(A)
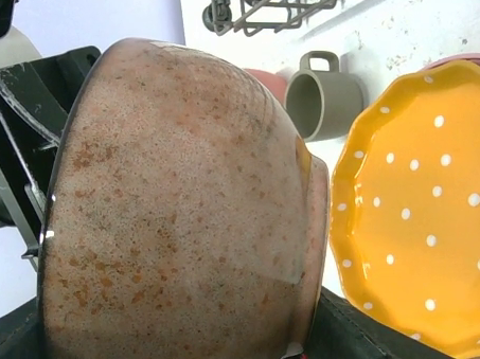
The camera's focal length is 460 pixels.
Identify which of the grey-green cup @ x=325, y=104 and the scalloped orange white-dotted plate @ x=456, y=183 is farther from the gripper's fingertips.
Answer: The grey-green cup
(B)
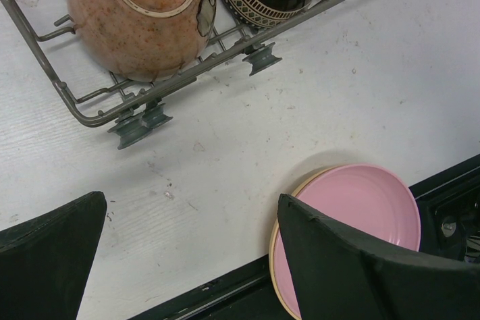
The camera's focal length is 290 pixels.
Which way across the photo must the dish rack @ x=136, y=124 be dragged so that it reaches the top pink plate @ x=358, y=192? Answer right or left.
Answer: Right
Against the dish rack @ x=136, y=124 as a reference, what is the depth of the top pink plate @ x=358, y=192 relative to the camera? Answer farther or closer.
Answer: Farther
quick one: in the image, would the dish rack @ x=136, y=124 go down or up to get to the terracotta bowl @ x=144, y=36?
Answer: Up
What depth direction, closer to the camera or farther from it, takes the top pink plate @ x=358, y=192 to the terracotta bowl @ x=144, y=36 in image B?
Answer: Closer
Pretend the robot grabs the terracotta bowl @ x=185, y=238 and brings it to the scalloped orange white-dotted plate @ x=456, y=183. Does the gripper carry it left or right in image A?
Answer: Right
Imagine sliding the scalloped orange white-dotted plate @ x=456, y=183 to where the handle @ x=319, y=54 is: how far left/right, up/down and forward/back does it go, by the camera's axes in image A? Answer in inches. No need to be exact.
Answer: 2 in left, 5 in up and 5 in forward
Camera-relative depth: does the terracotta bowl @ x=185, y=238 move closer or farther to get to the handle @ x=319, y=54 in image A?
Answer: Farther
